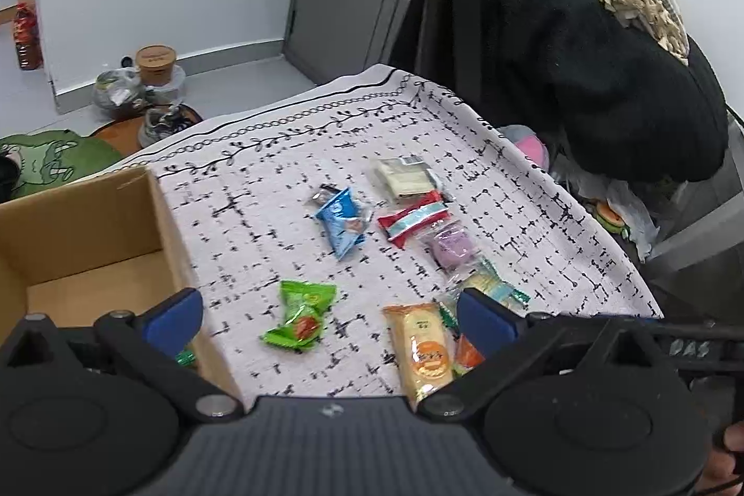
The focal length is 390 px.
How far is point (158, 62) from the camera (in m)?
1.070
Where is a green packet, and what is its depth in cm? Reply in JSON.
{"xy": [307, 303], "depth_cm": 28.4}
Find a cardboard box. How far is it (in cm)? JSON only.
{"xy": [79, 251], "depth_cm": 26.5}
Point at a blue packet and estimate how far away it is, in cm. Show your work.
Position in the image: (341, 218)
Edges: (331, 199), (354, 245)
Apparent size = √((354 - 331)² + (245 - 199)²) = 51 px
Physical size ≈ 4.6 cm
Depth = focal length × physical size / apparent size = 390 × 4.6 / 51 = 35.2 cm
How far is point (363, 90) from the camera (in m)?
0.530
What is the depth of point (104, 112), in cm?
108.4
